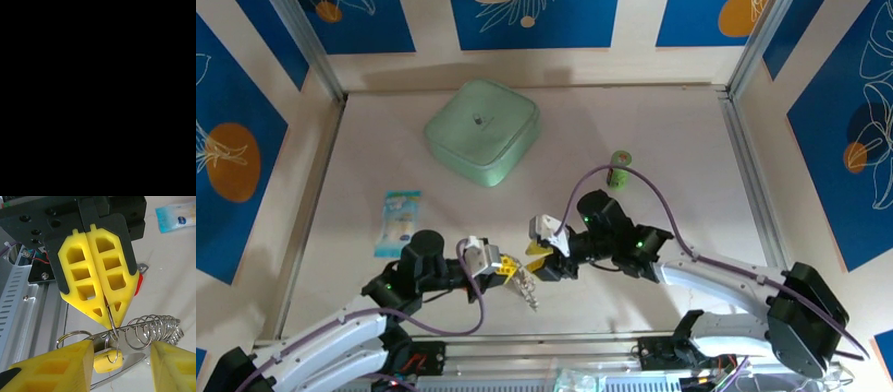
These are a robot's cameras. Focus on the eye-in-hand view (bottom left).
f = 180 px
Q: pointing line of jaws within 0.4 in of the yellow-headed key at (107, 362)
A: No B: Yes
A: A
